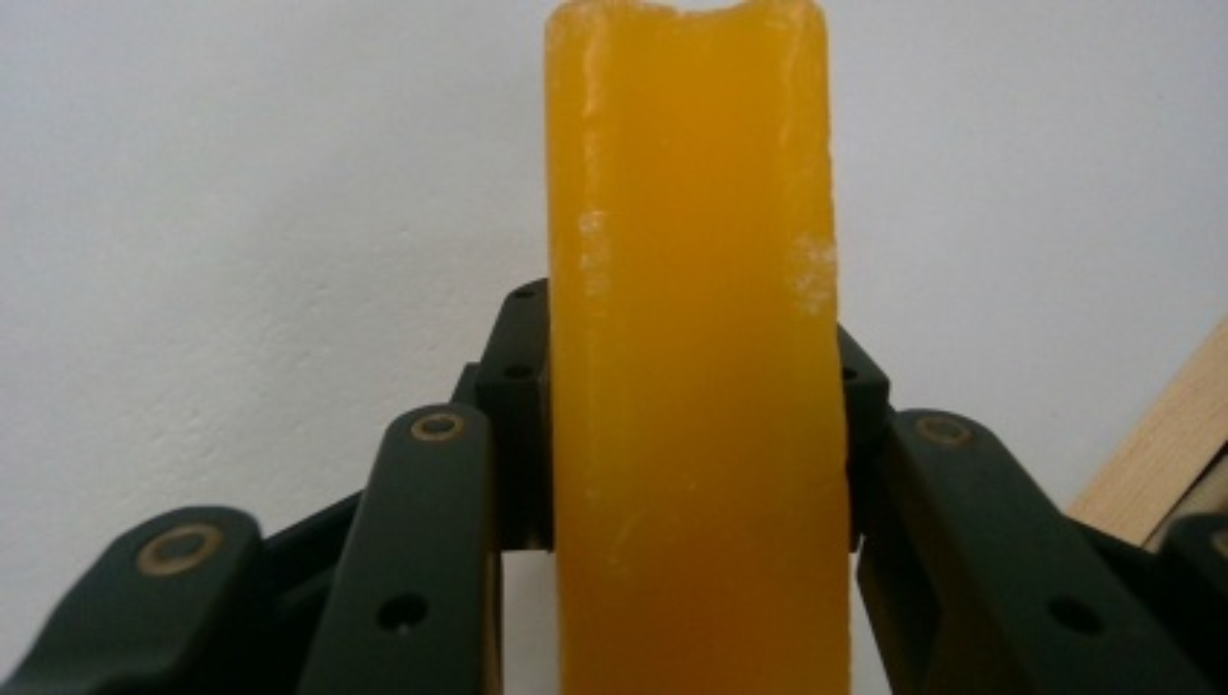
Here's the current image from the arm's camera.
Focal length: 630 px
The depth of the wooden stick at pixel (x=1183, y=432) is 0.154 metres.
